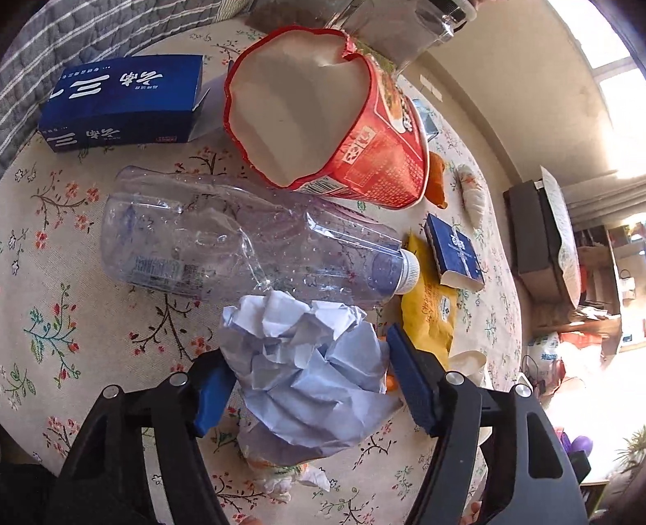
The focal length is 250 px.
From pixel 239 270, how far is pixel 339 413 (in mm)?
71

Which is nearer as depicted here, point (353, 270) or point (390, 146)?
point (390, 146)

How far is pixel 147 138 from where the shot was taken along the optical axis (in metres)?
0.114

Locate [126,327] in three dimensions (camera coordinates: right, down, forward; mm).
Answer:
(-104, 34, 101)

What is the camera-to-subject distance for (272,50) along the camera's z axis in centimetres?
9.2

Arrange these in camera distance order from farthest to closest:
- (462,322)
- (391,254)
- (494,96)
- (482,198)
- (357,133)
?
(494,96) → (482,198) → (462,322) → (391,254) → (357,133)

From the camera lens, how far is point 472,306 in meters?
0.258

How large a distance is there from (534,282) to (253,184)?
145.8 cm

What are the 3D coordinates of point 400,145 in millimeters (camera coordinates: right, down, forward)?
(37, -55, 106)

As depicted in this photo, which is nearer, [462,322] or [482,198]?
[462,322]

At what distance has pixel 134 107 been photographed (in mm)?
86

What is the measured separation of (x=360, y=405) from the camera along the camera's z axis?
82mm

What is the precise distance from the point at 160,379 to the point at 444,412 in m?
0.134

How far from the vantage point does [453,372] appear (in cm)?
7.5

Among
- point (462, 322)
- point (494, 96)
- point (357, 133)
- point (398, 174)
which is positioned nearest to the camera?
point (357, 133)

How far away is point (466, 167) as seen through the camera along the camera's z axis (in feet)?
0.955

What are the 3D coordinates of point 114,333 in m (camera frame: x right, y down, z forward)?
(-0.110, 0.037, 0.096)

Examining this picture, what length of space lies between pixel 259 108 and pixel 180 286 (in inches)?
3.64

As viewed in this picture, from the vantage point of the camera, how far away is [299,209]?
0.114 meters

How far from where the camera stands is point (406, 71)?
0.932m

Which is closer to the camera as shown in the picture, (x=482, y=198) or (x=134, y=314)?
(x=134, y=314)

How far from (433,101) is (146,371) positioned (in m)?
1.385

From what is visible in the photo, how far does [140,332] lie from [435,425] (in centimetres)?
14.0
